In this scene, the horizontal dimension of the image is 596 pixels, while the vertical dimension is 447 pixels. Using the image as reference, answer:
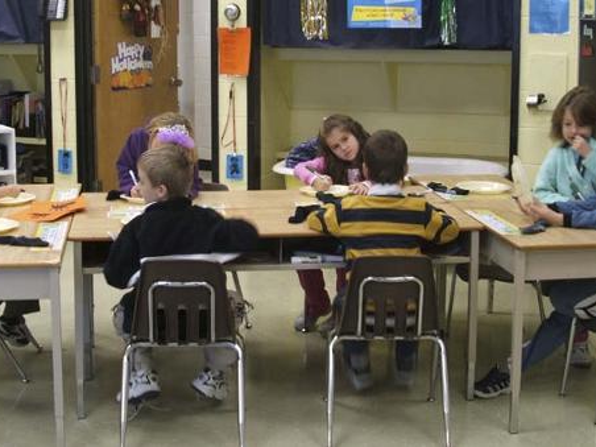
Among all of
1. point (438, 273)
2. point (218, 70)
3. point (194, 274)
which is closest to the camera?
point (194, 274)

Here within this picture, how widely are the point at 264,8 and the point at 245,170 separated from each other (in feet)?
3.16

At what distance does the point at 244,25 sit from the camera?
671 cm

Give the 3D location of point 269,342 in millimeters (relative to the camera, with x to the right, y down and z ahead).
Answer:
(-124, 520, 5053)

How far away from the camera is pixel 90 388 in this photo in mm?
4449

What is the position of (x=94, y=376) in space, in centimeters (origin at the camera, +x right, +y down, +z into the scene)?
(-81, 61, 459)

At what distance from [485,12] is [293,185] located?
1.44 m

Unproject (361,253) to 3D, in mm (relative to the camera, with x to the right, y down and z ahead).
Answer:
(221, 105, 3992)

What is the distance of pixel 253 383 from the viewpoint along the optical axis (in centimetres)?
453

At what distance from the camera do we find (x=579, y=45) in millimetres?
5894

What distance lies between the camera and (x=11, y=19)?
23.9 feet

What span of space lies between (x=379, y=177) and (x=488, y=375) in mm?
939

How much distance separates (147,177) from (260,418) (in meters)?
0.98

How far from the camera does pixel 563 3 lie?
237 inches

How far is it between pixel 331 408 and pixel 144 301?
28.4 inches

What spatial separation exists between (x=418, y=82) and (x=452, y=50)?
36cm

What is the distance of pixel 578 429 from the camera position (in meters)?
4.07

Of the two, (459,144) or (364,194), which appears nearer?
(364,194)

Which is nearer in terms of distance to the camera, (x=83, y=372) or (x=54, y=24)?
(x=83, y=372)

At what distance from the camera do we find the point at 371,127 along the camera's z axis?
24.3 ft

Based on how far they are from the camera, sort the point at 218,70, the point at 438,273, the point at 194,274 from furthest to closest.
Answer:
the point at 218,70 > the point at 438,273 > the point at 194,274

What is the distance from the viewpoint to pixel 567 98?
458 centimetres

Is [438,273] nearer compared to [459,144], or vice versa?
[438,273]
